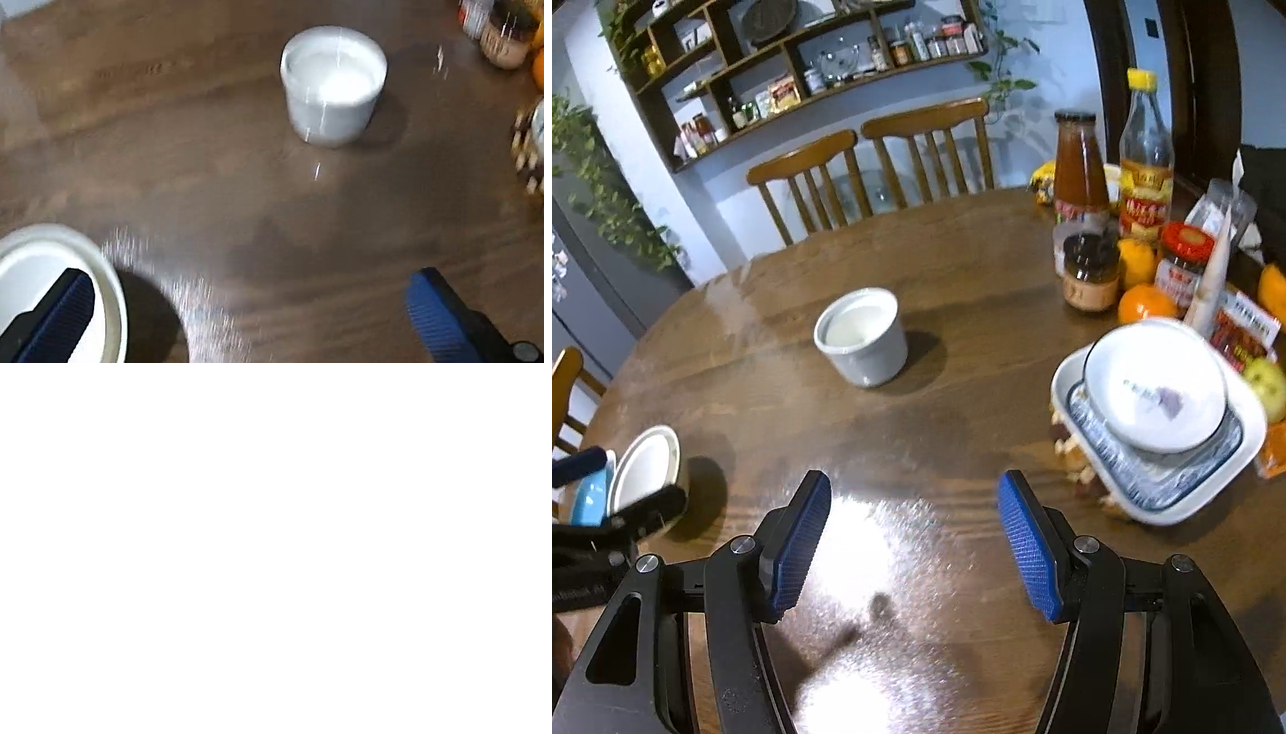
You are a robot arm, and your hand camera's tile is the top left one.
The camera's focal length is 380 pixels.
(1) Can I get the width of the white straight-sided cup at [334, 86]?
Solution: 7.7 centimetres.
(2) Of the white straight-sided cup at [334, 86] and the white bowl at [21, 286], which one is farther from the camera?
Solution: The white straight-sided cup.
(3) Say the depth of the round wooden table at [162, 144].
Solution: 34.0 centimetres.
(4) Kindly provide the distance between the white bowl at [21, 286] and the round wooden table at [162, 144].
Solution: 17.8 centimetres.
